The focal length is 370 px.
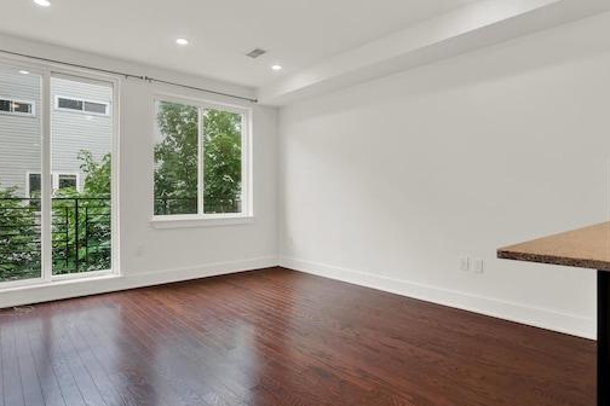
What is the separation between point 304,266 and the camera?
5507 millimetres

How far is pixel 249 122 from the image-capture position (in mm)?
5703

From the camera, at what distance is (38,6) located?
10.3ft

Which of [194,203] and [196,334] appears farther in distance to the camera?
[194,203]

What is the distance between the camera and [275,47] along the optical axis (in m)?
4.07

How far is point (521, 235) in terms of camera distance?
3356mm

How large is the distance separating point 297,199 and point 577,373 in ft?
12.9

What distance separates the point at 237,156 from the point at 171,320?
292 cm

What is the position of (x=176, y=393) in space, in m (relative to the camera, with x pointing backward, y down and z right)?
(-2.14, 1.09, -0.74)

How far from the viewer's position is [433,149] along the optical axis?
3957 mm

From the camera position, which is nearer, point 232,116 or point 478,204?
point 478,204

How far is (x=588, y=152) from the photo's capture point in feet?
9.76

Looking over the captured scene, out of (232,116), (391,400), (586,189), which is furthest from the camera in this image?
(232,116)

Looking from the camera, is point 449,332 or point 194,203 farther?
point 194,203

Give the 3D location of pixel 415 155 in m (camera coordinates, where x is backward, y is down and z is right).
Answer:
(-4.11, -0.53, 1.21)

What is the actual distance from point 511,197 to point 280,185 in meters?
3.43

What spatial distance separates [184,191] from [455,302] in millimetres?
3595

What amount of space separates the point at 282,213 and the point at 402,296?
244cm

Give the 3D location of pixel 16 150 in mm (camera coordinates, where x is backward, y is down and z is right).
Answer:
(-3822, -542, -2970)

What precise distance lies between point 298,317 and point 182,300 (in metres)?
1.37

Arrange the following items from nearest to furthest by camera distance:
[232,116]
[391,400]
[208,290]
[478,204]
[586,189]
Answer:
[391,400] → [586,189] → [478,204] → [208,290] → [232,116]

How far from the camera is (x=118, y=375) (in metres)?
2.34

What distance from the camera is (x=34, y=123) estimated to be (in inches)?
155
